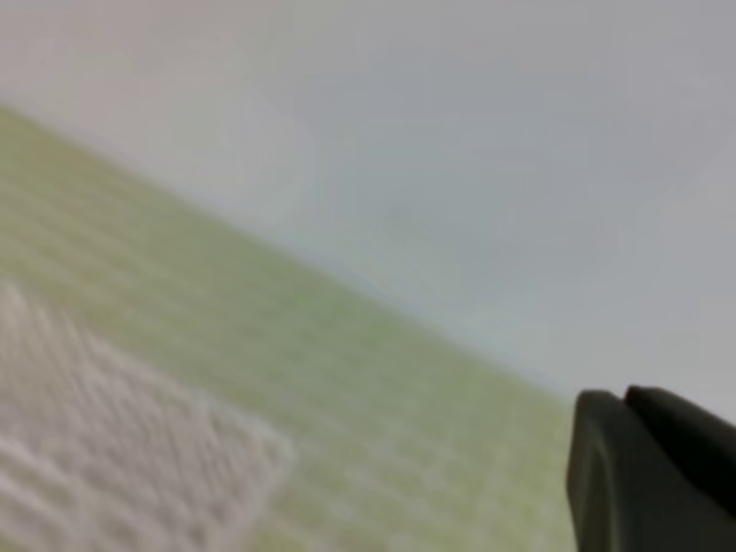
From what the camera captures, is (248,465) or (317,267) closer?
(248,465)

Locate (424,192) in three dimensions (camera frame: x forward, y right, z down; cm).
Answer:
(69.6, 6.9, -10.2)

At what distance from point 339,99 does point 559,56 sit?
0.219m

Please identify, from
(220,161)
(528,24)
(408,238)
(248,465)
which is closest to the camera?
(248,465)

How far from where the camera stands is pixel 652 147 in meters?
0.602

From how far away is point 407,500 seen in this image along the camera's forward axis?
0.513m

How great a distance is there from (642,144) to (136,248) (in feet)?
1.535

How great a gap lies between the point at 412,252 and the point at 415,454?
24.0 centimetres

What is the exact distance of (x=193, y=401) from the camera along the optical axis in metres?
0.516

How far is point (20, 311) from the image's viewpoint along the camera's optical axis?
1.754 feet

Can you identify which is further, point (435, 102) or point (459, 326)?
point (459, 326)

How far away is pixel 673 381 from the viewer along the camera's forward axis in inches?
26.42

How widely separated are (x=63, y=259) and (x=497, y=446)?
41.1 cm

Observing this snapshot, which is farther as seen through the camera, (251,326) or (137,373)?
(251,326)

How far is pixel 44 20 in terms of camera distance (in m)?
0.814

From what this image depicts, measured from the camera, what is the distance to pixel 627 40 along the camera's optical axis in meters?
0.580

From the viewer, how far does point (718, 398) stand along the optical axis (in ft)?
2.170

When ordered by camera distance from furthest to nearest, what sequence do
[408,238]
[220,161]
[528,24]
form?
[220,161] → [408,238] → [528,24]

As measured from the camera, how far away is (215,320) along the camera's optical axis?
24.26 inches

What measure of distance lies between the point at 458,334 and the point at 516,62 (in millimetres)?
275

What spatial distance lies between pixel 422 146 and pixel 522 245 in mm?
137

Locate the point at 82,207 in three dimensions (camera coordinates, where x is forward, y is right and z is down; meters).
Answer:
(0.698, -0.271, -0.087)

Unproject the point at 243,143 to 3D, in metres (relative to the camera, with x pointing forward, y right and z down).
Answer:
(0.772, -0.124, -0.168)
